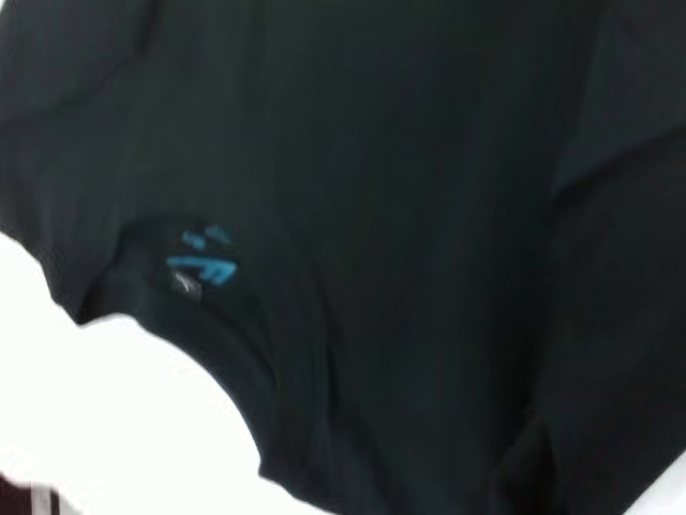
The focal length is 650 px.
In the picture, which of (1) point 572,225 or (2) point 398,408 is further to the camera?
(2) point 398,408

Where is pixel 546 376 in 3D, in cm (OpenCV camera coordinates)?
(6.5, 3.9, 21.6)

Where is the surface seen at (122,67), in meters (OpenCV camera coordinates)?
(-0.121, -0.103, 0.351)

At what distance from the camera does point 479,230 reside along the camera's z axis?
0.23 metres

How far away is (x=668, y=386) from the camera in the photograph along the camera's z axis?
0.19 m

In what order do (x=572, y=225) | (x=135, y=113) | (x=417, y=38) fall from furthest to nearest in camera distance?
1. (x=135, y=113)
2. (x=417, y=38)
3. (x=572, y=225)

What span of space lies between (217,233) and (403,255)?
4.02 inches

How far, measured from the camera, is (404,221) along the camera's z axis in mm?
247

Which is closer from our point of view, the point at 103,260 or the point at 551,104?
the point at 551,104

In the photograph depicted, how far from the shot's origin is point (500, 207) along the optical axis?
22.4 centimetres

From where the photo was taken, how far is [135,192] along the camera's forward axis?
337mm

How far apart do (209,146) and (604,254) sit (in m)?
0.19

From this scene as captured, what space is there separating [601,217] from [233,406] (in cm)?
17.8

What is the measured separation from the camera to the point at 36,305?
392 mm

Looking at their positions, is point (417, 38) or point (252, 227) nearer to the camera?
point (417, 38)

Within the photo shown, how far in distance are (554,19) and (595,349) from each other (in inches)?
4.24

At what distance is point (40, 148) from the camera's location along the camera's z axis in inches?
15.50

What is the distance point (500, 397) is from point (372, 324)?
0.06 m

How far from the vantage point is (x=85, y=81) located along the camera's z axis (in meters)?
0.37

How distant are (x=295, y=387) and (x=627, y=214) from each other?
147 millimetres

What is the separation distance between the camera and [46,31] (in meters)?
0.38

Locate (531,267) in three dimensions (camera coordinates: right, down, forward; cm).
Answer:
(6.1, 0.3, 21.8)

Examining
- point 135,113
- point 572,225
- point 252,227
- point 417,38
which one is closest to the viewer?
point 572,225
